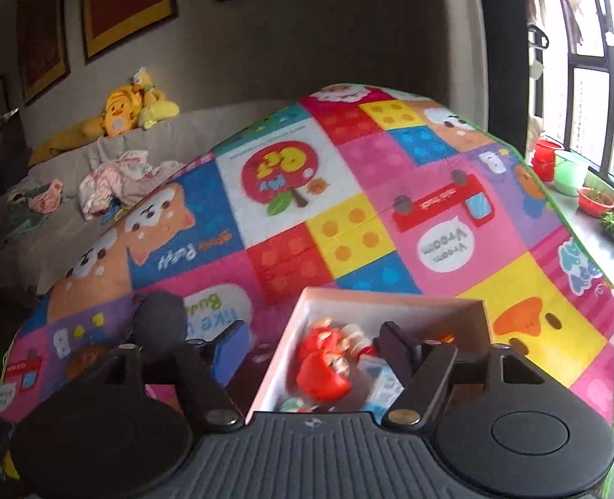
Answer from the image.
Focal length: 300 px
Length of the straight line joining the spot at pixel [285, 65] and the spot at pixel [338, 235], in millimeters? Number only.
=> 993
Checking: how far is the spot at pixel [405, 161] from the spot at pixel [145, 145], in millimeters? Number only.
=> 1181
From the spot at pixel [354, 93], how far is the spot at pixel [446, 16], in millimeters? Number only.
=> 292
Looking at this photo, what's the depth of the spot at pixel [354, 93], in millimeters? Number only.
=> 584
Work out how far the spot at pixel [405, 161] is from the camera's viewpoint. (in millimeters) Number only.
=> 457
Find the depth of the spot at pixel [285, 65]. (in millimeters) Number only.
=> 1101
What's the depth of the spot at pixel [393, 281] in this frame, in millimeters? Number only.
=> 410
